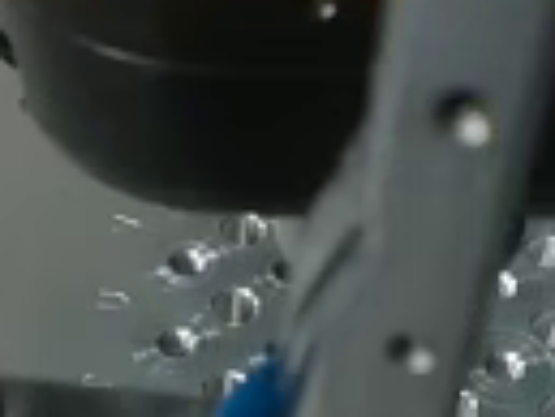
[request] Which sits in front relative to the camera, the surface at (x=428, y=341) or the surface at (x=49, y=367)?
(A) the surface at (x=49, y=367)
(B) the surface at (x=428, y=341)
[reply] B
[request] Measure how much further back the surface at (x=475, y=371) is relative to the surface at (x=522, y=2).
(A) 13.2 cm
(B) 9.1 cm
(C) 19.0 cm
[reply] C
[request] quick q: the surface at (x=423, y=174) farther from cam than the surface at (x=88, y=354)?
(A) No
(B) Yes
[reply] A
